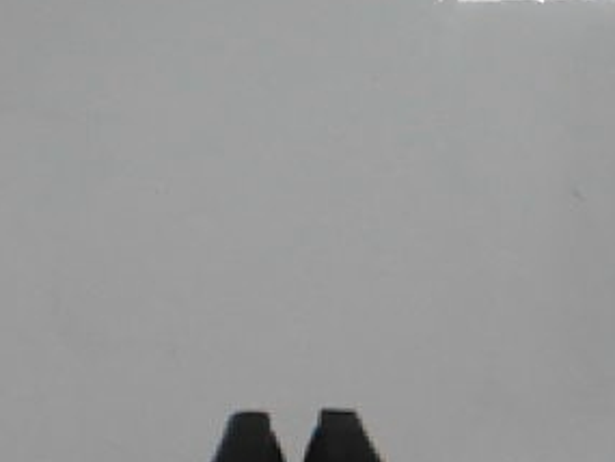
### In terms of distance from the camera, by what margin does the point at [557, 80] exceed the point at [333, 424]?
25.5 centimetres

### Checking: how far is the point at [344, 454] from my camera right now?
10.3 centimetres

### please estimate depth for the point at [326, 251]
34.7 centimetres

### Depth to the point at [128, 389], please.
33.5 centimetres

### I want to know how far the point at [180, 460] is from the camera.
32.8 centimetres

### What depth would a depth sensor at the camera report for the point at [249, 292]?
34.3 centimetres

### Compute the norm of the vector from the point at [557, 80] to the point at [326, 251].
10.0 centimetres

